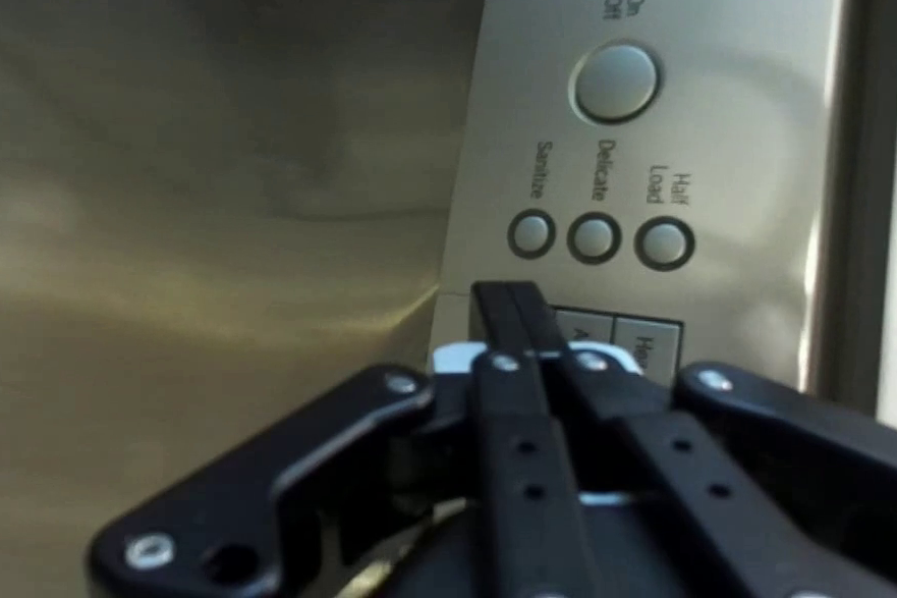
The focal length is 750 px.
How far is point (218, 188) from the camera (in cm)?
31.8
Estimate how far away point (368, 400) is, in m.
0.115
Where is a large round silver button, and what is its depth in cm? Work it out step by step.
Position in the image: (615, 82)
Endpoints: (573, 83), (658, 83)
Size in the image = 658 − 573 = 85 px
Actual size ≈ 2.1 cm
Depth = focal length × actual size ÷ size in the image = 750 × 2.1 ÷ 85 = 18.5 cm
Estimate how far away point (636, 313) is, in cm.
18.2
